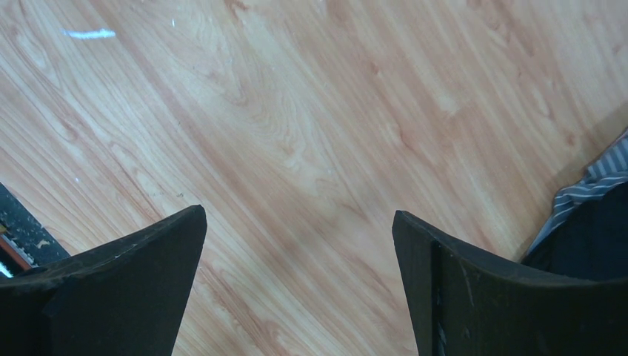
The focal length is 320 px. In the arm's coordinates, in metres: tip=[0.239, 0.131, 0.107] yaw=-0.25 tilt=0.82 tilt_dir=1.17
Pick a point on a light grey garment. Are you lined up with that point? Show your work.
Light grey garment: pixel (607, 172)
Going straight down, the gripper lands at: (284, 191)
Gap right in the image ≈ 0.255 m
Gap up in the image ≈ 0.012 m
Image right, in the arm's axes = (cos(yaw), sin(yaw)) = (cos(-0.25), sin(-0.25)) = (0.969, -0.247)
Image up, in the arm's axes = (-sin(yaw), cos(yaw)) = (0.247, 0.969)
Move = gap right × image right + gap up × image up = 0.255 × (0.969, -0.247) + 0.012 × (0.247, 0.969) = (0.250, -0.051) m
Goal = tip + move = (0.239, 0.131) + (0.250, -0.051) = (0.489, 0.080) m
Length of the move = √(0.250² + (-0.051)²) = 0.255 m
Lined up (within 0.02 m)? 0.255 ≥ 0.02, so no
